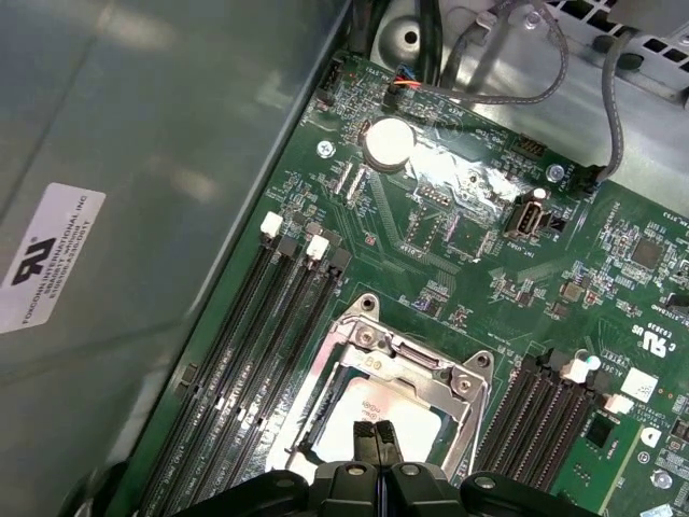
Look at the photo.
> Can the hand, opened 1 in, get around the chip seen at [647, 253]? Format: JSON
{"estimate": true}
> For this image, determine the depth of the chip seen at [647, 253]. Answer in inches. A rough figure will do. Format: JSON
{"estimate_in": 7}
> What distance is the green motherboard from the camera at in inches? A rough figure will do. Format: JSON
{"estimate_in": 7}
